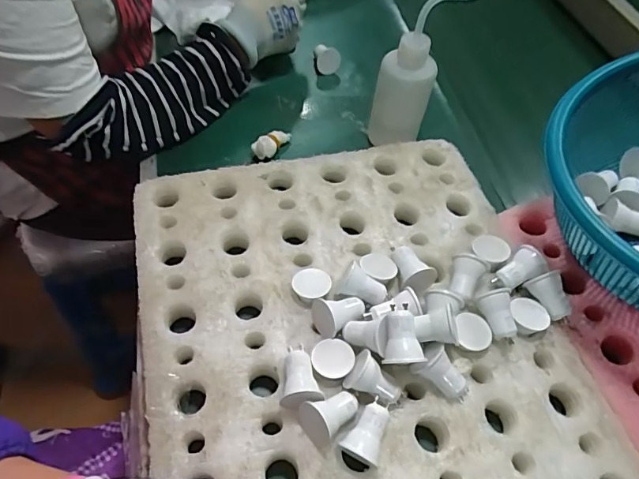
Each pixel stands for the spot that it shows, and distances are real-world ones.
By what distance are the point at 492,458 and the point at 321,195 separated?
0.947ft

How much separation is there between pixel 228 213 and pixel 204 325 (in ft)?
0.412

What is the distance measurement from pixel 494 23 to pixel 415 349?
1.150 metres

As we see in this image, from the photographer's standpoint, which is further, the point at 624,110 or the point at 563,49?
the point at 563,49

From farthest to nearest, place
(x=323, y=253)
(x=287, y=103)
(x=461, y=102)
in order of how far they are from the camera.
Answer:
1. (x=461, y=102)
2. (x=287, y=103)
3. (x=323, y=253)

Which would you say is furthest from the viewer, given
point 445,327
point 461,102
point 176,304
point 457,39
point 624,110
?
point 461,102

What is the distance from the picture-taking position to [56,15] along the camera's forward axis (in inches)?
16.40

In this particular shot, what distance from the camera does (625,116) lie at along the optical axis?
49.3 centimetres

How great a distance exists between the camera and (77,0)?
45.2 centimetres

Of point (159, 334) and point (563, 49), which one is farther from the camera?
point (563, 49)

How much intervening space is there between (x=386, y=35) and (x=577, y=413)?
609mm

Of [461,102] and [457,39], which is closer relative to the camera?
[457,39]

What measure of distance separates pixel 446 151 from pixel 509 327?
233 mm

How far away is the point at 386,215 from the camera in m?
0.466

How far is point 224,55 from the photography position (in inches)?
21.42

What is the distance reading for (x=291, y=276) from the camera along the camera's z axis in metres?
0.420

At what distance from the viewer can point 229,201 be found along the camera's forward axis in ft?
1.529

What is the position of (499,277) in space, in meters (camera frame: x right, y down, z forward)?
(0.167, 0.036, 0.425)

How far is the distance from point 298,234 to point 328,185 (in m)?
0.069

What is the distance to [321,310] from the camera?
401 mm

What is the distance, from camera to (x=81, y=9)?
469 millimetres

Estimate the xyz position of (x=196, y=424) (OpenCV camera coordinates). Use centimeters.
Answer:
(-9.5, 14.3, 33.9)

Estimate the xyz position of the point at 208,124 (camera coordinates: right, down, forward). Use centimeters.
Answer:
(-14.1, -14.6, 57.9)
